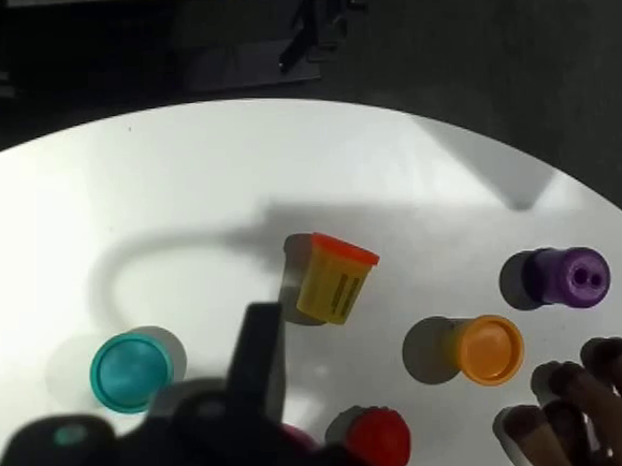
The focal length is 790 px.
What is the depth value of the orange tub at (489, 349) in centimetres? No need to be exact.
56
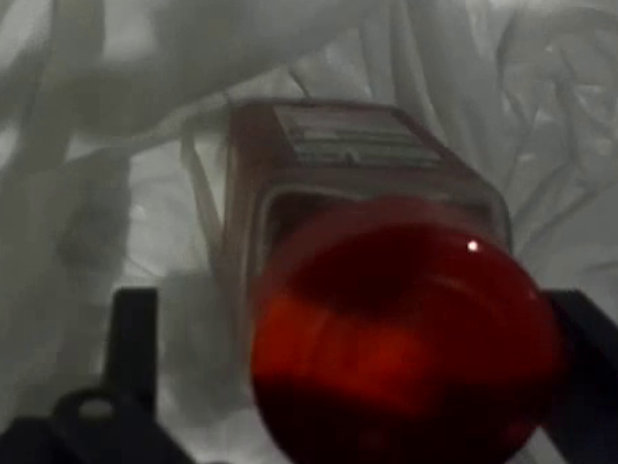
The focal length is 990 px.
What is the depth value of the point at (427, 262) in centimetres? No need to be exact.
14
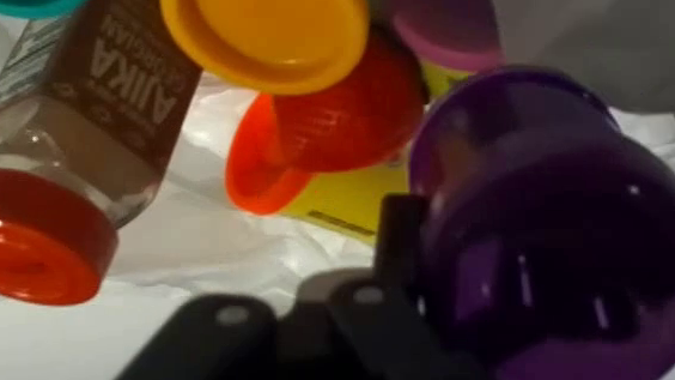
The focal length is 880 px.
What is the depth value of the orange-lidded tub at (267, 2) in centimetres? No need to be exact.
21
